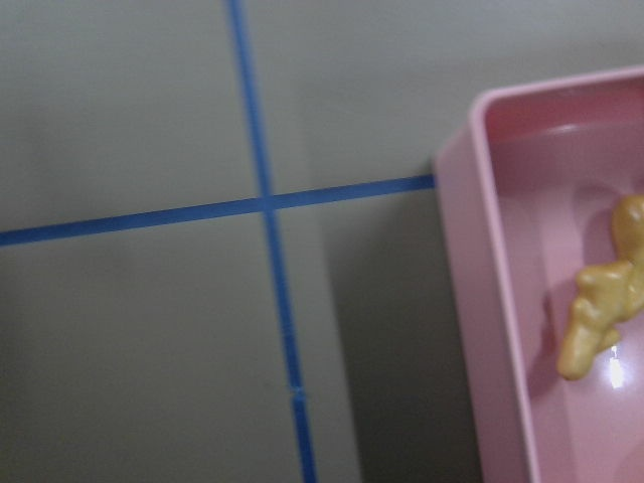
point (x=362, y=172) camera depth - 33.3 cm
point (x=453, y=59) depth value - 33.6 cm
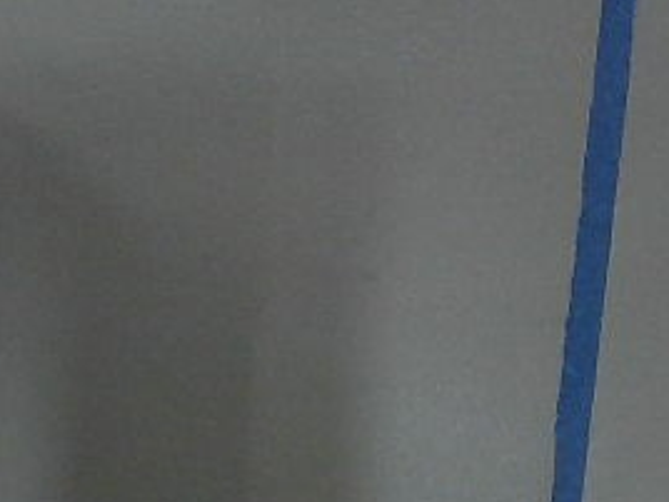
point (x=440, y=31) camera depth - 32.0 cm
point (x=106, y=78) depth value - 33.5 cm
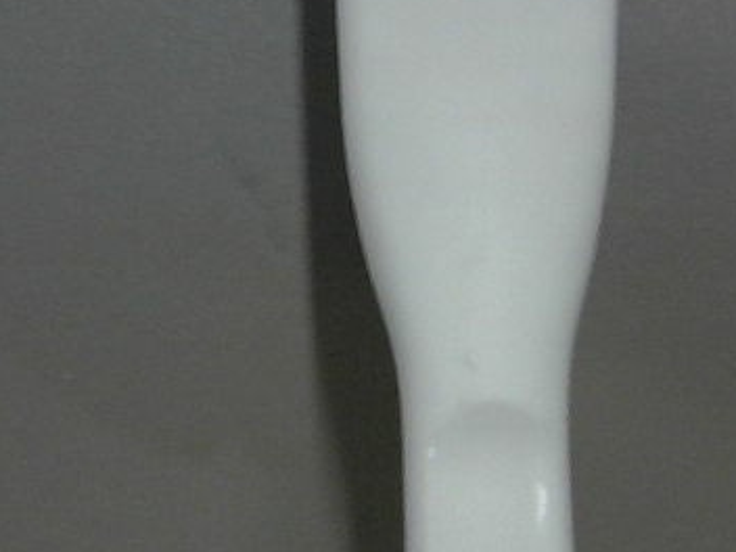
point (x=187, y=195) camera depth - 20.5 cm
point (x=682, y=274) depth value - 20.6 cm
